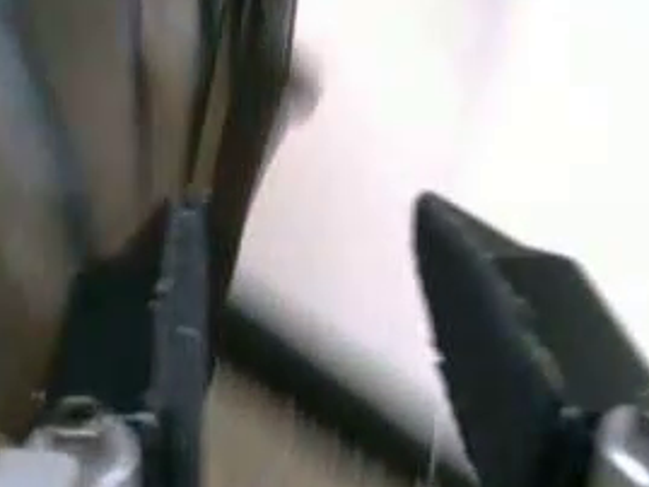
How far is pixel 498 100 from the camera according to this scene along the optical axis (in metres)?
0.413

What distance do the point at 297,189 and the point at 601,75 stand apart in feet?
0.543

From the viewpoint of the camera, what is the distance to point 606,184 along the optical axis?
0.414 metres

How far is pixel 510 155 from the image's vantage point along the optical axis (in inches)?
16.57

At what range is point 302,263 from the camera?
0.478 m

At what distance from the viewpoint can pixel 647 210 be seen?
1.355 ft

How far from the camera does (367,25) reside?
0.416 m

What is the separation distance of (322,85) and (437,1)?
0.071 m

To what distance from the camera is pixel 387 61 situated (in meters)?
0.420

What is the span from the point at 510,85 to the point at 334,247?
0.122m

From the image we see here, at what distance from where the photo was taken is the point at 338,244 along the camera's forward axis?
1.531 feet

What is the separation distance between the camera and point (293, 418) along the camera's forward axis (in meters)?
0.509

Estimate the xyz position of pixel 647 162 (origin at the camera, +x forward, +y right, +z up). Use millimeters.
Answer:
(405, 154, 29)

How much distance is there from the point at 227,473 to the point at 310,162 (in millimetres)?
147

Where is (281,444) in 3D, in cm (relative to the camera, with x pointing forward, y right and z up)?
(49.3, -2.9, -9.5)

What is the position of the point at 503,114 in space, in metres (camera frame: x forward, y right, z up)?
(0.415, 0.089, 0.049)
